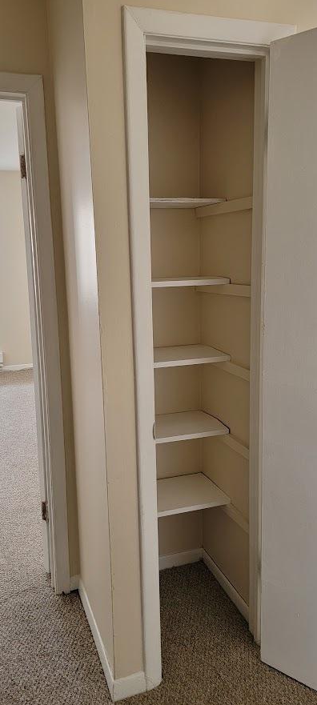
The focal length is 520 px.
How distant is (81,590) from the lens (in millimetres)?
2296

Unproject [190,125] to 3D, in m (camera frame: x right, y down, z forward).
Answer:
(0.13, -0.96, 2.21)

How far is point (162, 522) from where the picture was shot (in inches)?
95.8

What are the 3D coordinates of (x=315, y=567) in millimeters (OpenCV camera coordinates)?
(508, 695, 1696)

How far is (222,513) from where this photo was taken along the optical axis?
230cm

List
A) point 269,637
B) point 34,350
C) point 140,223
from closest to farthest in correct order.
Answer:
point 140,223 → point 269,637 → point 34,350

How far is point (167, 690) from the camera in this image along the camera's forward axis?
179 cm

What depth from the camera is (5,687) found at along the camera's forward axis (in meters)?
1.83

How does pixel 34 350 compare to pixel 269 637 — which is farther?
pixel 34 350

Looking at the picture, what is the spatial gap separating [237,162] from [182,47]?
0.49 meters

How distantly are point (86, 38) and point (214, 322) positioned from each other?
1171 mm

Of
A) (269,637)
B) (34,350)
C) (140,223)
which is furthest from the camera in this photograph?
(34,350)

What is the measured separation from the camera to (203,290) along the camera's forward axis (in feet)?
7.37

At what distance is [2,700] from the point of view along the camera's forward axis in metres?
1.77

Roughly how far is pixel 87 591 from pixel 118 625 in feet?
1.60

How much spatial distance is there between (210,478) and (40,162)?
1.53 metres

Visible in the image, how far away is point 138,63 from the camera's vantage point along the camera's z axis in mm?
1477

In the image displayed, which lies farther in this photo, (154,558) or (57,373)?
(57,373)

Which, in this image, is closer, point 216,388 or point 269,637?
point 269,637

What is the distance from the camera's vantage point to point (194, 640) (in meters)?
2.02

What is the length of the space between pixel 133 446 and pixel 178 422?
1.92 ft

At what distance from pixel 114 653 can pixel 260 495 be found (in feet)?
2.35

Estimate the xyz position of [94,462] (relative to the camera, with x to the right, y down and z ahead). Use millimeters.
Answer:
(-225, 382, 1827)
